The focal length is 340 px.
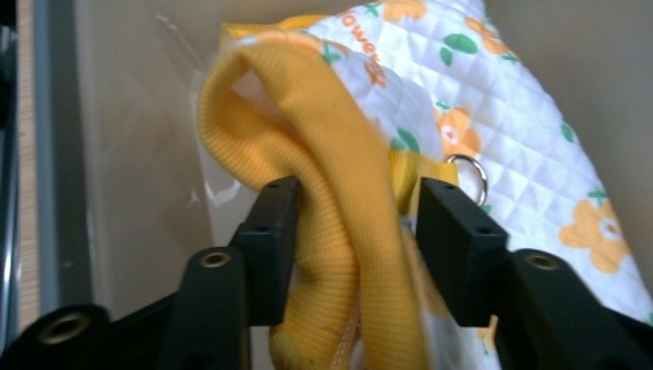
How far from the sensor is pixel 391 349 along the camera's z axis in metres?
0.080

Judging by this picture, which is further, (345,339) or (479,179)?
(479,179)

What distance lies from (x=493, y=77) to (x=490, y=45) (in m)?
0.013

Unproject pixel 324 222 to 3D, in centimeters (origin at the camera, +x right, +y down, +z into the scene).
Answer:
(-0.1, 1.0, 9.4)

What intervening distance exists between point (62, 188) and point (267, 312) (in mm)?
60

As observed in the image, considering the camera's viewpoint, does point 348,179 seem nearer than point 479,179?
Yes

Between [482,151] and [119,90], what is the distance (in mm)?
141

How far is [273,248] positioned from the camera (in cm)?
7.2

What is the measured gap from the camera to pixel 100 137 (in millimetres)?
102

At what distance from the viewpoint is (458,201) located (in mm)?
84

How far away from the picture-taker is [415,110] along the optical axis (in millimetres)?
120

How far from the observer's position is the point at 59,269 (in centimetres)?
7.6

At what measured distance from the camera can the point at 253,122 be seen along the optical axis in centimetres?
10.3

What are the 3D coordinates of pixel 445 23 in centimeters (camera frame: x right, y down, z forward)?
(4.8, -6.5, 13.4)

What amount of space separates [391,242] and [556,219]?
0.268 ft

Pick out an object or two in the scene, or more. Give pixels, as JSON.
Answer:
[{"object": "small metal ring", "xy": [470, 176]}, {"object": "yellow ribbed band", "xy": [339, 224]}]

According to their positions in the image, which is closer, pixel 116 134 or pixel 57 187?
pixel 57 187

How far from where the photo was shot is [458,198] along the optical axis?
8.5cm
